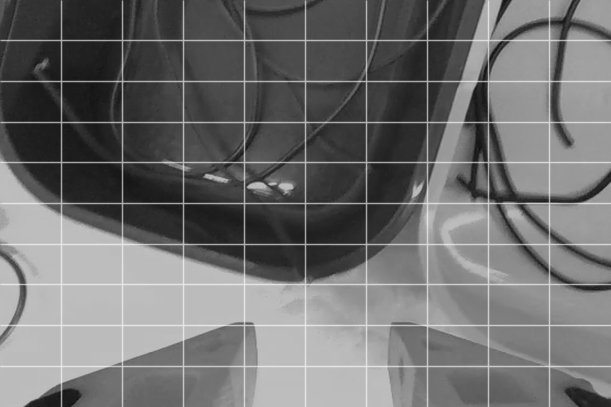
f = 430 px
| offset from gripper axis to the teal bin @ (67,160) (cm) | 11 left, 0 up |
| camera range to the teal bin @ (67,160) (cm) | 18 |
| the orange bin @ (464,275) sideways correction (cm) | 7 right |
